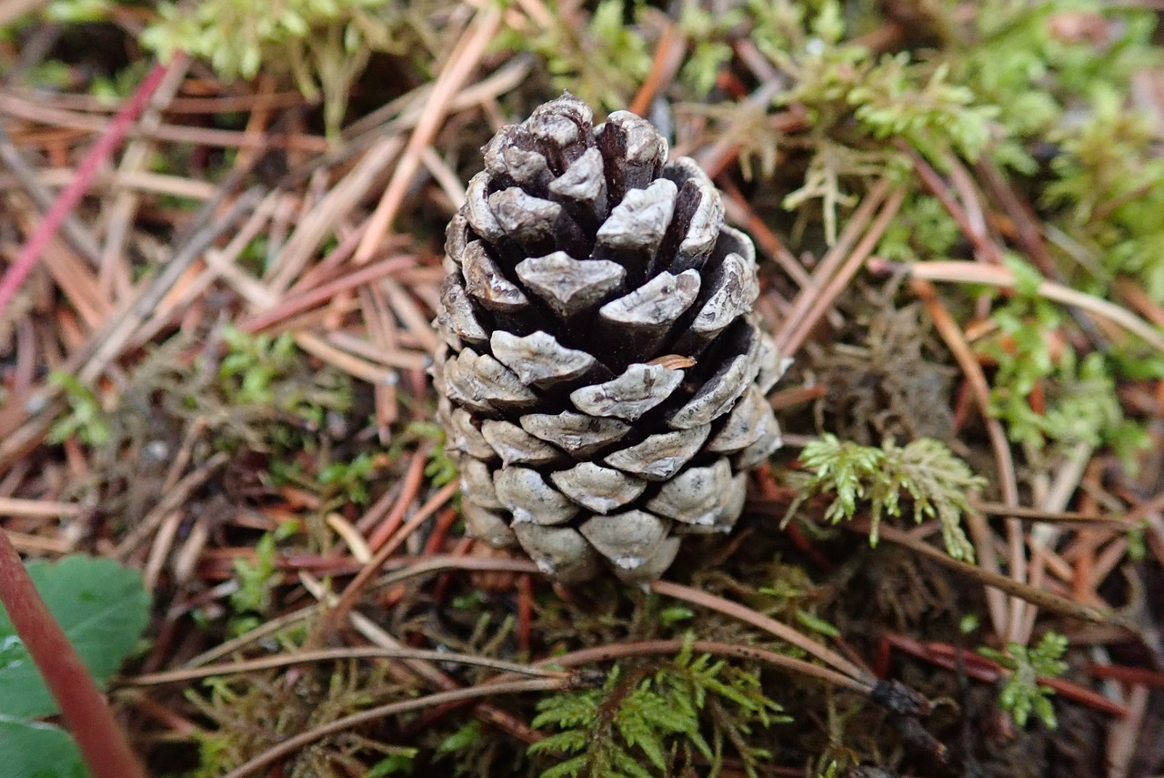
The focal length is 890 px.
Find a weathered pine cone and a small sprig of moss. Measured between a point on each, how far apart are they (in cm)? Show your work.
Weathered pine cone: at (601, 348), depth ≈ 8.1 cm
Small sprig of moss: at (888, 483), depth ≈ 9.3 cm
Offset in the image plane ≈ 3.3 cm
Depth offset = 9.3 - 8.1 = 1.2 cm
Distance = √(offset in the image plane² + depth offset²) = √(3.3² + 1.2²) = 3.5 cm
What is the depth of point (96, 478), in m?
0.113
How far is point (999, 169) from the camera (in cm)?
12.4
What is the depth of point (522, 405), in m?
0.081
